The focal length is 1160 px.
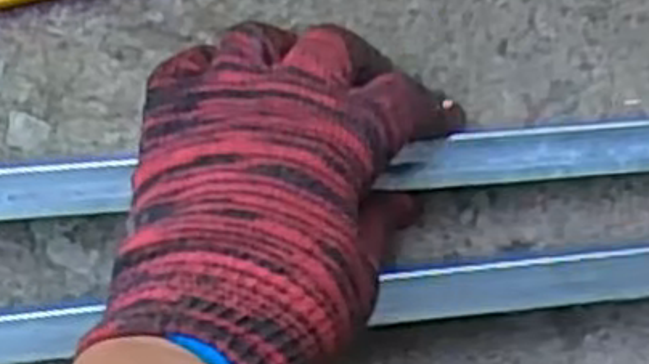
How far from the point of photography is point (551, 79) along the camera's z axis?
0.462 meters

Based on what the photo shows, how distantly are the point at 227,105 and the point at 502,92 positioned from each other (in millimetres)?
120

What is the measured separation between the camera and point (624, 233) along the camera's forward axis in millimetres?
472

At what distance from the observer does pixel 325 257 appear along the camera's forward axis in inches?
14.80

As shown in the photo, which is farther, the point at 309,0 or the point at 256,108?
the point at 309,0

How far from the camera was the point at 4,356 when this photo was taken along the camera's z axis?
43.3 centimetres

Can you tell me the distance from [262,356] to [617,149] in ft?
0.554

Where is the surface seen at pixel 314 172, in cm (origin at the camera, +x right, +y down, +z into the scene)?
(-0.4, -0.3, 38.0)

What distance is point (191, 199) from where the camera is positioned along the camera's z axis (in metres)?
0.388

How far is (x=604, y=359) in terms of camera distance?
479 mm

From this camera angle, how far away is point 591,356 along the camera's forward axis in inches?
18.82

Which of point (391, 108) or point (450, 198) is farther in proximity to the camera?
point (450, 198)

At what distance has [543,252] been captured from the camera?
1.543 feet

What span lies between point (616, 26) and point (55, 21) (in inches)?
8.57

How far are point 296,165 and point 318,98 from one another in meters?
0.030

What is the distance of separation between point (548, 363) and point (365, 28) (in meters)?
0.155

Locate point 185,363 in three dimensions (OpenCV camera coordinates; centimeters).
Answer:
(-4.2, 5.5, 35.1)

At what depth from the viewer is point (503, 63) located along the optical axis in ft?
1.509

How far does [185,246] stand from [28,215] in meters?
0.078

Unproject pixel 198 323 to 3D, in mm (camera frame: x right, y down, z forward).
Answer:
(-39, 43, 353)
